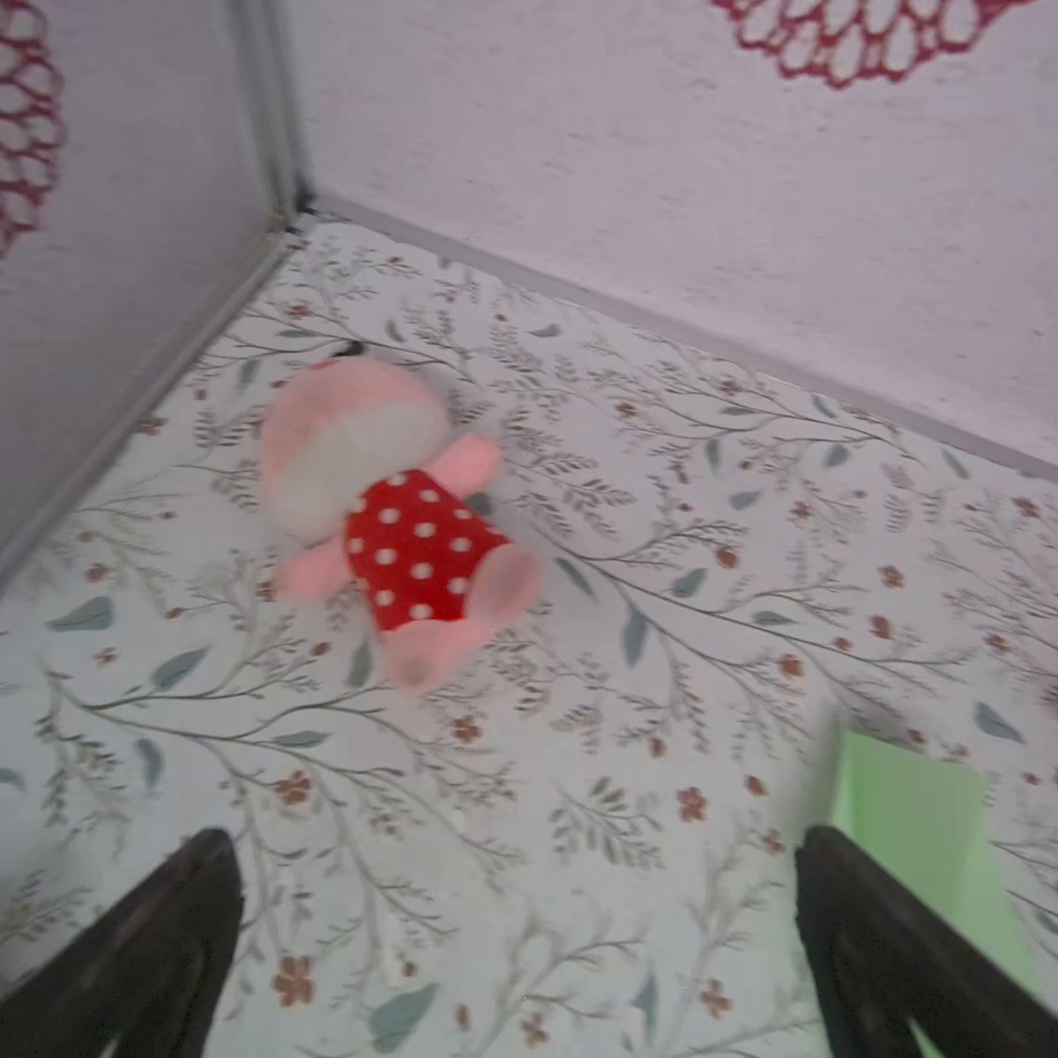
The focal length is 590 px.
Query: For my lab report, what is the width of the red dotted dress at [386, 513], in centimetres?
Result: I'd estimate 7.5 centimetres.
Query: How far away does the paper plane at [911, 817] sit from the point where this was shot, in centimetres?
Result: Estimated at 32.4 centimetres.
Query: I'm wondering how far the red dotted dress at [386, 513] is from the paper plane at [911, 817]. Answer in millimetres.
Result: Just about 324 millimetres.
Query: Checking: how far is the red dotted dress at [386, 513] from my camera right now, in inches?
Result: It's roughly 11.9 inches from the lens.
